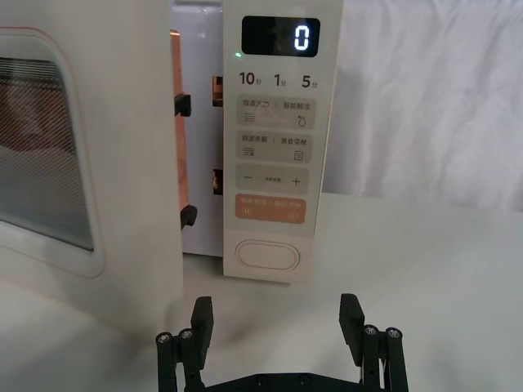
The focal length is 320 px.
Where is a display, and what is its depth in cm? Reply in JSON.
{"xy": [267, 36], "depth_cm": 21.9}
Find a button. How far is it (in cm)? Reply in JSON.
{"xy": [257, 253], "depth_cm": 28.9}
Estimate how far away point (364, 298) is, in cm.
30.7
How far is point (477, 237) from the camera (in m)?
0.427
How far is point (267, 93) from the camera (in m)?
0.234
